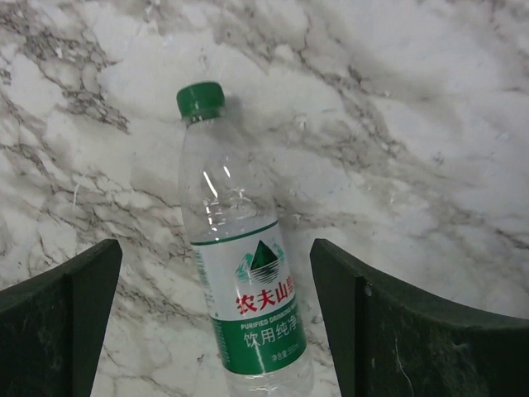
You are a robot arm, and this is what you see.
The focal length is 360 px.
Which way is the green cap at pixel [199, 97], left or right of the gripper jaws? left
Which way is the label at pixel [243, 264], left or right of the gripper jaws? right
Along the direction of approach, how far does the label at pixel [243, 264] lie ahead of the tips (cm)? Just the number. 3.1
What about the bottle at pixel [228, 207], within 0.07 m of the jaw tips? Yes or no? no
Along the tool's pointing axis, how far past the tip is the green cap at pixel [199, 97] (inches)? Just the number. 4.7
